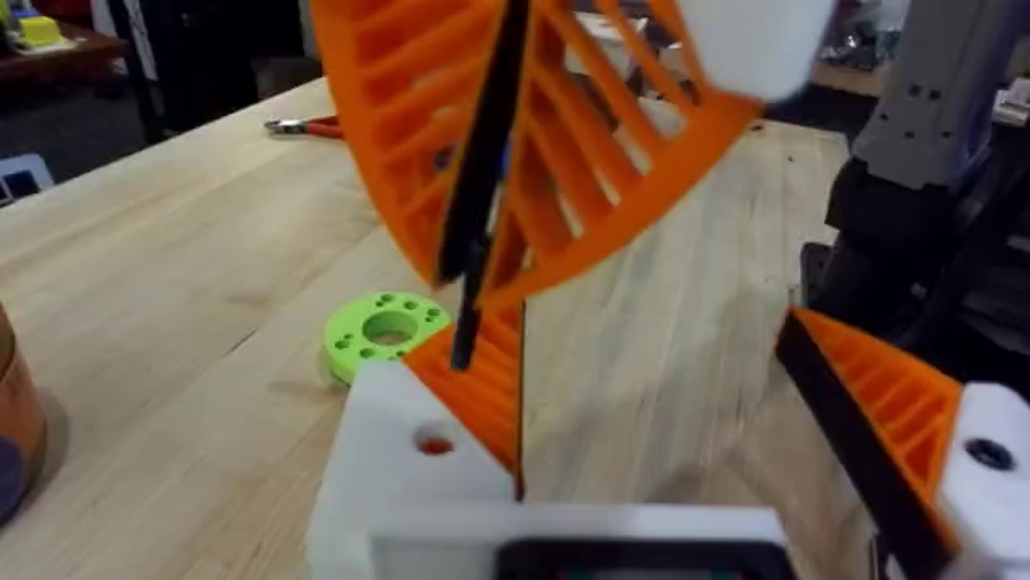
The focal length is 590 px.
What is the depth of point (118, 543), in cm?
28.9
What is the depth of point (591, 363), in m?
0.419
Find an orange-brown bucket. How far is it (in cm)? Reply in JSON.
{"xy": [23, 424], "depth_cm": 29.2}
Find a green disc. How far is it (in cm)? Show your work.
Pixel: (388, 321)
Edges: (328, 353), (431, 301)
Size in pixels = √((431 − 328)² + (353 − 301)²) = 115 px
True size ≈ 8.3 cm
Depth = focal length × true size / size in pixels = 590 × 8.3 / 115 = 42.6 cm
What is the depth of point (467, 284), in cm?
13.7
